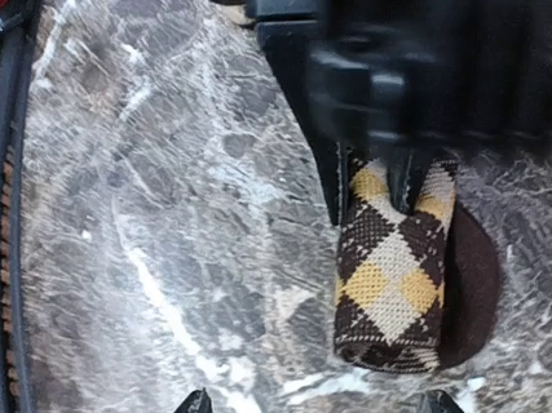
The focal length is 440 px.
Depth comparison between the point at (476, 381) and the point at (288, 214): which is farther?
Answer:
the point at (288, 214)
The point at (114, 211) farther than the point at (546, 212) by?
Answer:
approximately 4.1 cm
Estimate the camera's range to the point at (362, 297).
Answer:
approximately 13.2 cm
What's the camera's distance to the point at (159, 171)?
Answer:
approximately 21.8 cm
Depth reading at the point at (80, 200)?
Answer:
approximately 21.8 cm
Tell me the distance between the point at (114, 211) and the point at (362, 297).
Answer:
approximately 13.5 cm
